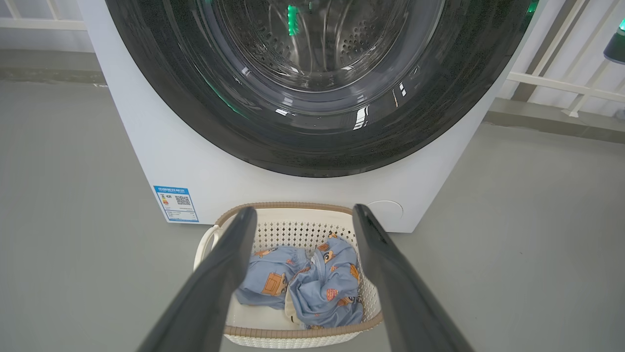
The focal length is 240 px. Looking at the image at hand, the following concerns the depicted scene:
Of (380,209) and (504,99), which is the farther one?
(504,99)

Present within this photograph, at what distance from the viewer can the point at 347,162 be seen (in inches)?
15.07

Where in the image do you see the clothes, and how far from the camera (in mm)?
(317, 283), 390 mm

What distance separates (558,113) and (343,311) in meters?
1.656

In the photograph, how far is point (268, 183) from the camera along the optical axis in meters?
0.460

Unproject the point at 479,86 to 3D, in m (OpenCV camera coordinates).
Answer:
(0.212, -0.113, 0.301)

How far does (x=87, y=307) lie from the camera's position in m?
0.402

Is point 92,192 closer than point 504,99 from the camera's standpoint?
Yes

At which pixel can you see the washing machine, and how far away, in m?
(159,156), 0.408 m

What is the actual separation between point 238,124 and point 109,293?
1.287 ft

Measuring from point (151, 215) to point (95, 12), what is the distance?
1.394 ft

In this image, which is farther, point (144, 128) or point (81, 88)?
point (81, 88)

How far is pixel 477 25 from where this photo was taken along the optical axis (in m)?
0.264

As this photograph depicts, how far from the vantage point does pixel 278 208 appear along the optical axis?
18.07 inches

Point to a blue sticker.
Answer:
(177,203)

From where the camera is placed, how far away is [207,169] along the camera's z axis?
1.410 feet

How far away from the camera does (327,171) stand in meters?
0.394

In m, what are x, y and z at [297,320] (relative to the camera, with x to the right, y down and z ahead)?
(-0.025, 0.234, 0.396)

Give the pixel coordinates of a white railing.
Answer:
(563,81)

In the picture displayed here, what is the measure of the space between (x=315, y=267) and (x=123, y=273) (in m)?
0.368

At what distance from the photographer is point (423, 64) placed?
0.307 metres
